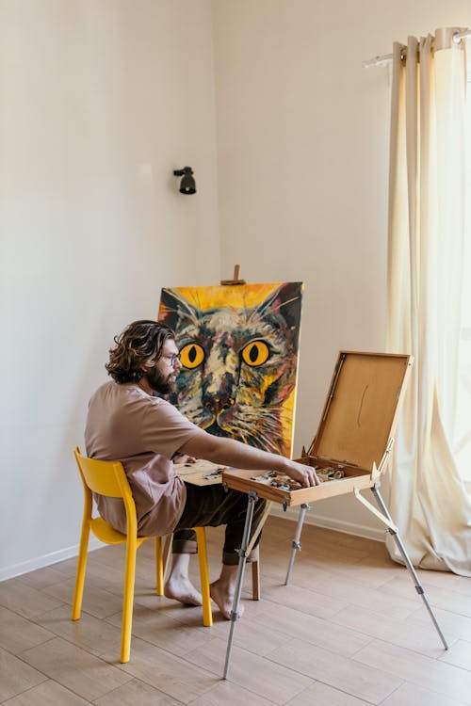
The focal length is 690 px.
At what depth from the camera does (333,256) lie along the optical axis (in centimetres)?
338

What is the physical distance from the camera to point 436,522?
9.57ft

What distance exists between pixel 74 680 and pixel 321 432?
1180mm

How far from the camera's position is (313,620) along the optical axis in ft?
8.11

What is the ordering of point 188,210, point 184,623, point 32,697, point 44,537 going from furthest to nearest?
1. point 188,210
2. point 44,537
3. point 184,623
4. point 32,697

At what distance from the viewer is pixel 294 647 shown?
2.28m

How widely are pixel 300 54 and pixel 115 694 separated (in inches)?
116

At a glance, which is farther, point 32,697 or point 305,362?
point 305,362

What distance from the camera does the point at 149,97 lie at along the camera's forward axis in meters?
3.48

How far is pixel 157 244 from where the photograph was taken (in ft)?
11.7

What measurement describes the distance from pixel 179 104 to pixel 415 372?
1908mm

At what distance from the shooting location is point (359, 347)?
3.31 metres

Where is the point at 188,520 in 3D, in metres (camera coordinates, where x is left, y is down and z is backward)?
(0.16, 0.58, -2.38)

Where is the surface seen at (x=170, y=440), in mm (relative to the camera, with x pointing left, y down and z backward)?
(203, 270, -2127)

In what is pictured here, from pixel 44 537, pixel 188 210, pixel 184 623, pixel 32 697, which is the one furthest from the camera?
pixel 188 210

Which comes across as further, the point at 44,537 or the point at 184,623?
the point at 44,537

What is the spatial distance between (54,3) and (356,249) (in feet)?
5.77

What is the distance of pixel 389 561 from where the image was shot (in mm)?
3012

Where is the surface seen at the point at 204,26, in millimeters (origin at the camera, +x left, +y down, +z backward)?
(167, -1786, -3752)

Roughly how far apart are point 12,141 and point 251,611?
215cm

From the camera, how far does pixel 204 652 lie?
2256mm

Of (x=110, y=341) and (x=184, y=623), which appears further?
(x=110, y=341)

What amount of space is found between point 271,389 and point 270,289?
439 mm
